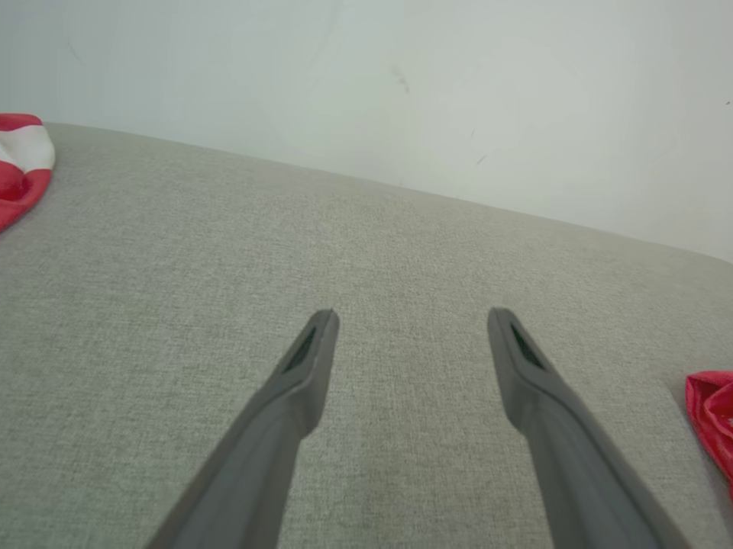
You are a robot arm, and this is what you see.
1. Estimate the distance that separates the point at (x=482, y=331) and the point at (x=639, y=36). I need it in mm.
~565 millimetres
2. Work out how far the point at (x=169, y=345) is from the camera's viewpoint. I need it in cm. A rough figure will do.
~18 centimetres
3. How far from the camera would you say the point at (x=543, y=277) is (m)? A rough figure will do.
~0.29 metres
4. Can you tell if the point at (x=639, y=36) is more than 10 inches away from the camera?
Yes
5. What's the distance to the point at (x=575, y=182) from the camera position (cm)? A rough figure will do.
~63 centimetres
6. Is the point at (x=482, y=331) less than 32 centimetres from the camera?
Yes
